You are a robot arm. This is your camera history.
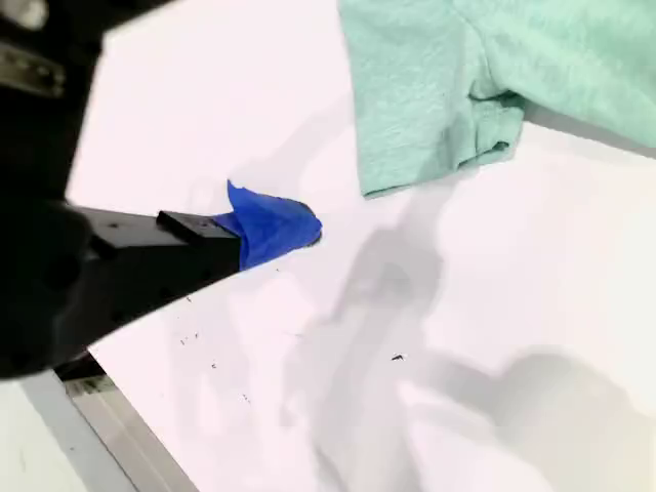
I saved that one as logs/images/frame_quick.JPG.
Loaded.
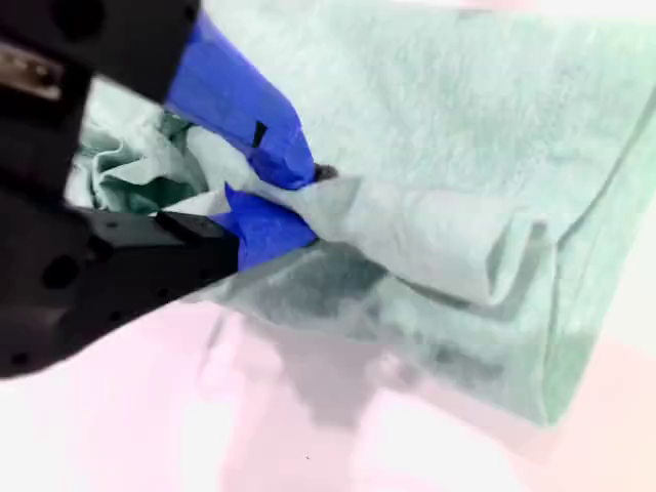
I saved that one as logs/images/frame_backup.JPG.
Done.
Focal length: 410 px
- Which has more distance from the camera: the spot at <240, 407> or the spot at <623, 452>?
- the spot at <240, 407>
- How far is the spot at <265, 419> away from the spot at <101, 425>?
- ~11.1 cm
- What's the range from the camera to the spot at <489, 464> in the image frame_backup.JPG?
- ~8.7 cm
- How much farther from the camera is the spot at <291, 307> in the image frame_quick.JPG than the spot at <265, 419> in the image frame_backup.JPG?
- 6.0 cm
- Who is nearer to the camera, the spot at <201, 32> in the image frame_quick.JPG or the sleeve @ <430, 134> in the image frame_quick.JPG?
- the sleeve @ <430, 134> in the image frame_quick.JPG
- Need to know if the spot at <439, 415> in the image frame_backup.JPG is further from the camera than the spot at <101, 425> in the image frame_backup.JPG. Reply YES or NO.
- NO
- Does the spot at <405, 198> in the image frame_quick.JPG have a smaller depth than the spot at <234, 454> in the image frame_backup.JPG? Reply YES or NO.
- NO
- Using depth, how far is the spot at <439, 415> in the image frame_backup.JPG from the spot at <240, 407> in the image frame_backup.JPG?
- ~7.0 cm
